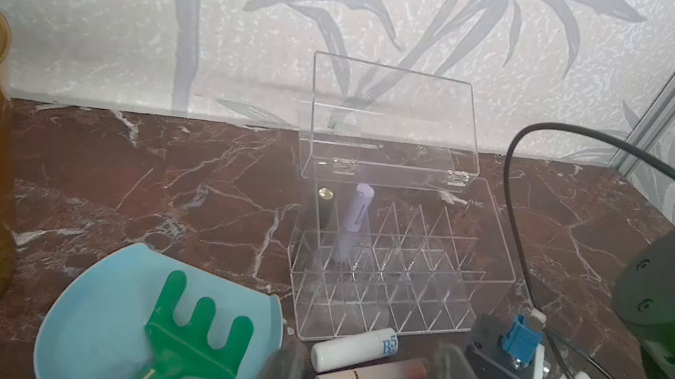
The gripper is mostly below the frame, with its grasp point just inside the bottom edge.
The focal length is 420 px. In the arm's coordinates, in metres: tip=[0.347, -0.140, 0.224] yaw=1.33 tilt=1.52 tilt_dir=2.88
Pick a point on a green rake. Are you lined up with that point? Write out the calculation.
Green rake: at (196, 334)
Where the gripper would land, going straight down: below the picture
Offset right in the picture ≈ -0.056 m
Offset up in the picture ≈ 0.125 m
Picture right, in the arm's axes = (cos(yaw), sin(yaw)) = (cos(1.33), sin(1.33)) = (0.238, 0.971)
Picture up, in the arm's axes = (-sin(yaw), cos(yaw)) = (-0.971, 0.238)
Move = offset right * picture right + offset up * picture up = -0.056 * (0.238, 0.971) + 0.125 * (-0.971, 0.238) = (-0.135, -0.025) m
New position = tip + move = (0.347, -0.140) + (-0.135, -0.025) = (0.212, -0.165) m
Distance to move = sqrt((-0.135)^2 + (-0.025)^2) = 0.137 m
Lined up (within 0.02 m)? 0.137 >= 0.02, so no
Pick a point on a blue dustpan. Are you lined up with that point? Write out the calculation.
Blue dustpan: at (92, 342)
Where the gripper would land, going straight down: below the picture
Offset right in the picture ≈ -0.118 m
Offset up in the picture ≈ 0.116 m
Picture right, in the arm's axes = (cos(yaw), sin(yaw)) = (cos(1.33), sin(1.33)) = (0.238, 0.971)
Picture up, in the arm's axes = (-sin(yaw), cos(yaw)) = (-0.971, 0.238)
Move = offset right * picture right + offset up * picture up = -0.118 * (0.238, 0.971) + 0.116 * (-0.971, 0.238) = (-0.141, -0.087) m
New position = tip + move = (0.347, -0.140) + (-0.141, -0.087) = (0.206, -0.227) m
Distance to move = sqrt((-0.141)^2 + (-0.087)^2) = 0.166 m
Lined up (within 0.02 m)? 0.166 >= 0.02, so no
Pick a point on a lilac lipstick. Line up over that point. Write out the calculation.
Lilac lipstick: at (354, 219)
Where the gripper would land, going straight down: below the picture
Offset right in the picture ≈ 0.043 m
Offset up in the picture ≈ 0.227 m
Picture right, in the arm's axes = (cos(yaw), sin(yaw)) = (cos(1.33), sin(1.33)) = (0.238, 0.971)
Picture up, in the arm's axes = (-sin(yaw), cos(yaw)) = (-0.971, 0.238)
Move = offset right * picture right + offset up * picture up = 0.043 * (0.238, 0.971) + 0.227 * (-0.971, 0.238) = (-0.210, 0.096) m
New position = tip + move = (0.347, -0.140) + (-0.210, 0.096) = (0.137, -0.044) m
Distance to move = sqrt((-0.210)^2 + 0.096^2) = 0.231 m
Lined up to begin with (within 0.02 m)? 0.231 >= 0.02, so no
